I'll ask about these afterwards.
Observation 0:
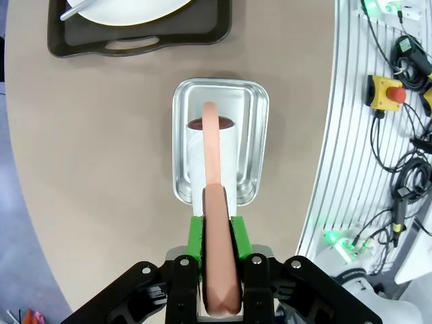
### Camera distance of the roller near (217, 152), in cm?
The depth is 17.3 centimetres.

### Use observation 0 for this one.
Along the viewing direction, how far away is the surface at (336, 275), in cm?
Around 57.1 centimetres.

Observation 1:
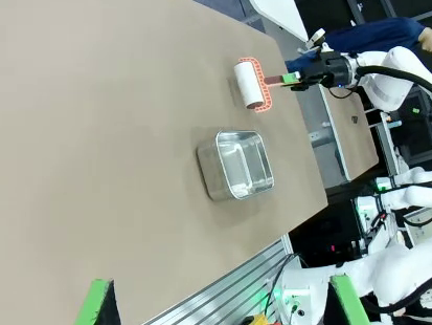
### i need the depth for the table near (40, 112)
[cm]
Approximately 44.1 centimetres.

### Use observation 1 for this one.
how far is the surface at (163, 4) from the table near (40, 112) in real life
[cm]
Around 41.7 centimetres.

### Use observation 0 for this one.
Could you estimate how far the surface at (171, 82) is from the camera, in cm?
35.5 centimetres.

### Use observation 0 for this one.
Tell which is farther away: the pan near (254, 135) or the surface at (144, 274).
The pan near (254, 135) is farther.

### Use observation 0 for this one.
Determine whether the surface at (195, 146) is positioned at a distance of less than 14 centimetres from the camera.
no

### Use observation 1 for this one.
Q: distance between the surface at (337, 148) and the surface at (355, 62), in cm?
Best guess: 119.1 centimetres.

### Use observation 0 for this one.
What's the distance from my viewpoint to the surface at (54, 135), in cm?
The camera is 37.5 centimetres from the surface at (54, 135).

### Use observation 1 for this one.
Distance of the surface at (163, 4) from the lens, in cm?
74.3 centimetres, roughly.

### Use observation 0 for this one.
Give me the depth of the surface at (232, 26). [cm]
The camera is 32.6 centimetres from the surface at (232, 26).

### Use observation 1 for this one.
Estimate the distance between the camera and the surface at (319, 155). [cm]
It's about 213.8 centimetres away.

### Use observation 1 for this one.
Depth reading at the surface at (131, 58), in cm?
Roughly 61.7 centimetres.

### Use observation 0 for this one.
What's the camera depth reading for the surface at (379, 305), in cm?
40.2 centimetres, roughly.

